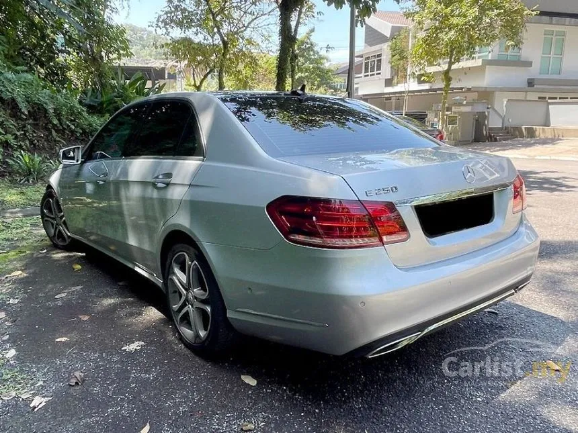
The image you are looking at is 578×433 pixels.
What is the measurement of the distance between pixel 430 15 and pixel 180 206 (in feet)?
60.9

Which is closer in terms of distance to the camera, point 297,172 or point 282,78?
point 297,172

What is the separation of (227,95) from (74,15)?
9.97 m

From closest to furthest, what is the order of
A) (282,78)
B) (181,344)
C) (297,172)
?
1. (297,172)
2. (181,344)
3. (282,78)

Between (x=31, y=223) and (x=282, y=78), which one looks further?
(x=282, y=78)

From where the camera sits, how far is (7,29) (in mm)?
10789

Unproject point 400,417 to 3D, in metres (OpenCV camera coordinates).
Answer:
(0.54, 0.97, 2.27)

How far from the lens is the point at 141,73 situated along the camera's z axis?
13.4 meters

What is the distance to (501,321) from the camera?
129 inches

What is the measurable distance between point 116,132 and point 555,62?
28.3 metres

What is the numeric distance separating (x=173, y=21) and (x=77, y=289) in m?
19.4

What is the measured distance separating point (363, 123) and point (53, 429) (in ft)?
8.30

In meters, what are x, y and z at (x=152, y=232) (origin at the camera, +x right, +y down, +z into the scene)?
(-0.92, 0.11, 3.17)

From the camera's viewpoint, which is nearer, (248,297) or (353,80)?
(248,297)

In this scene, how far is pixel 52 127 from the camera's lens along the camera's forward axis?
32.0ft

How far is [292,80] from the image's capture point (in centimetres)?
1494

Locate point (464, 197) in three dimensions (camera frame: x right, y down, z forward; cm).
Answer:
(90, -10, 240)

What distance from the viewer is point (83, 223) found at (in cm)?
430

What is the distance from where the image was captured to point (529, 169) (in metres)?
11.7

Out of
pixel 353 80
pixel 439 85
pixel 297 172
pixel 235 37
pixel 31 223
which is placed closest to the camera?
pixel 297 172

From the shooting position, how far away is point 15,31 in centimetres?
1112

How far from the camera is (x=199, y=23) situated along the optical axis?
67.3ft

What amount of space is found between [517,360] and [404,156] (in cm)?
139
